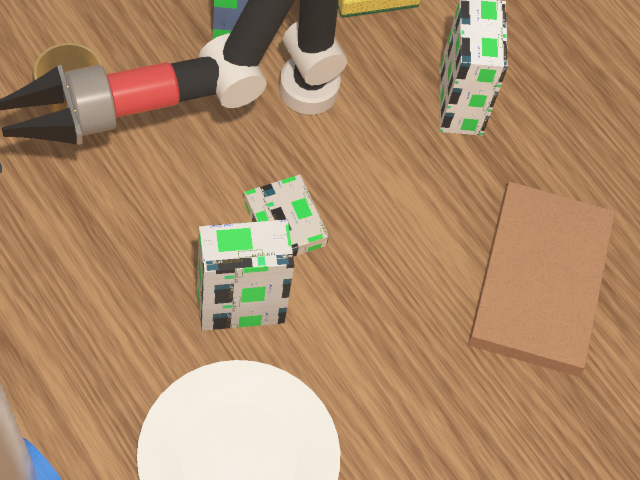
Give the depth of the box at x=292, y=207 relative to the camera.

The camera is separated from the box at x=292, y=207 by 1.70 m.

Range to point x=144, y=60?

In this image, the depth of point x=144, y=60 is roughly 1.81 m.

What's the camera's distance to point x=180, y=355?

Looking through the camera, point x=180, y=355 is about 1.63 m away.

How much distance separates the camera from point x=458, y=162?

Point x=458, y=162 appears at a camera distance of 1.79 m.

